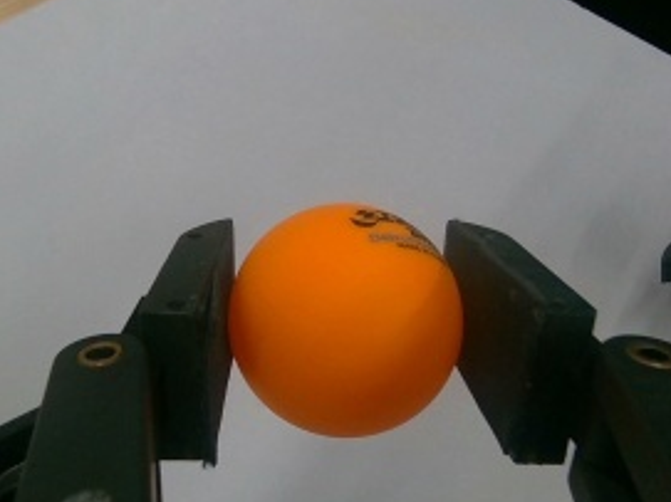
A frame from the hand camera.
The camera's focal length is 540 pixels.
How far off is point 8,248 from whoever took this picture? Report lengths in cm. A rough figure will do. 23 centimeters
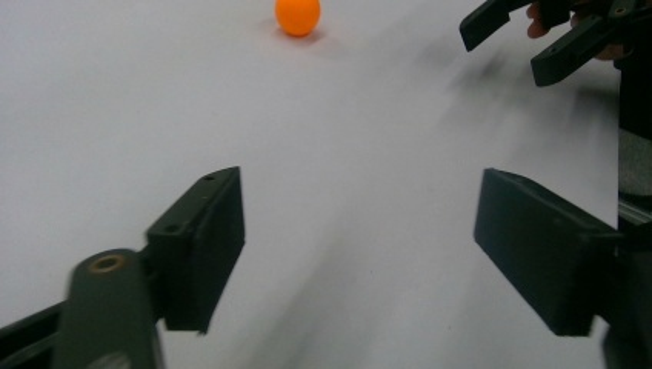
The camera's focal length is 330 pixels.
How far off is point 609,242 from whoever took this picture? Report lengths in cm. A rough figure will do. 7 centimeters
